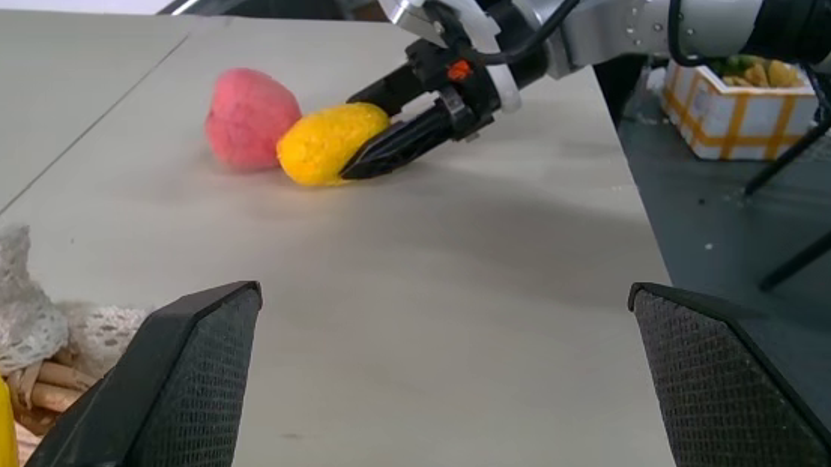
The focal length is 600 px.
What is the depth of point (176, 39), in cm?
58.6
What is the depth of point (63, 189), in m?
0.37
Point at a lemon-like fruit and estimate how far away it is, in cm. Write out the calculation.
Location: (320, 144)
Edges: (296, 180), (356, 104)
Span in the image = sqrt((356 - 296)^2 + (180 - 104)^2) = 97 px
Real span ≈ 6.0 cm
Distance from the camera = focal length * real span / span in the image = 600 * 6.0 / 97 = 37.1 cm
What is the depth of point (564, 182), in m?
0.38
